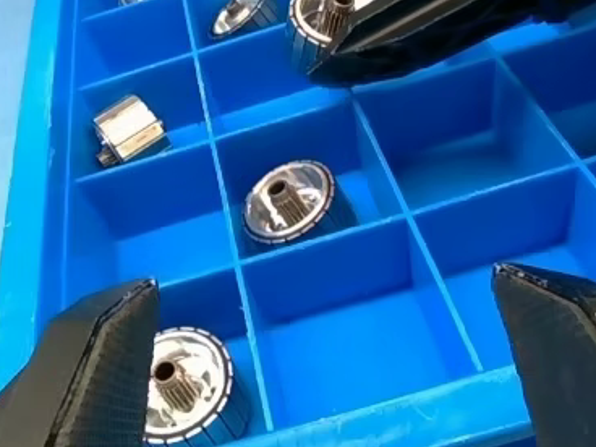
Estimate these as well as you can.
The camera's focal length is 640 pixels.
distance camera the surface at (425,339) Roughly 19.4 centimetres.
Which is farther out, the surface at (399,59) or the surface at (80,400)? That would be the surface at (399,59).
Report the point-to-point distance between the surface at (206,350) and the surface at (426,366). That's roughly 6.4 centimetres.
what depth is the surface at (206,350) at The camera is 17.8 centimetres from the surface at (206,350).
